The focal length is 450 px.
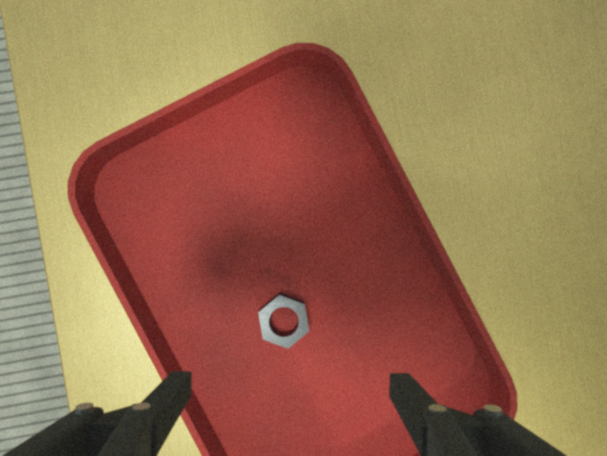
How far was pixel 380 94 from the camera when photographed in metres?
0.334

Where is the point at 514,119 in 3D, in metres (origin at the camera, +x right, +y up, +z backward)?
(0.158, 0.081, -0.338)

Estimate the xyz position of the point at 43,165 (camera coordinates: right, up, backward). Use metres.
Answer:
(-0.186, 0.045, -0.324)

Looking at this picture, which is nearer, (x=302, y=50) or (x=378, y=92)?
(x=302, y=50)

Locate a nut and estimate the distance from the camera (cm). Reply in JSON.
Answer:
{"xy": [277, 334], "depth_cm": 31.3}

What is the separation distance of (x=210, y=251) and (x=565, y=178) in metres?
0.269

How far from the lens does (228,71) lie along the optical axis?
329 millimetres

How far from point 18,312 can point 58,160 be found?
94.1 centimetres

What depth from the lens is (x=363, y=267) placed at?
329mm

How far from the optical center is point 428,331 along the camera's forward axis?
0.331 m

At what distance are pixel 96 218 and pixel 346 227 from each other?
0.175m

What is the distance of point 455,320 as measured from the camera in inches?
13.06

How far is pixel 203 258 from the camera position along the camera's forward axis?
12.78 inches

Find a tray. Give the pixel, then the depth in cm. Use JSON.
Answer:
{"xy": [299, 228], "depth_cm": 32.8}

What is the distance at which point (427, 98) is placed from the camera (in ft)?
1.100

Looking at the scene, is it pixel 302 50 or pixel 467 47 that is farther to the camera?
pixel 467 47

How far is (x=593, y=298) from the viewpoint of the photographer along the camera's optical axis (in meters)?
0.339

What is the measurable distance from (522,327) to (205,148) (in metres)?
0.268
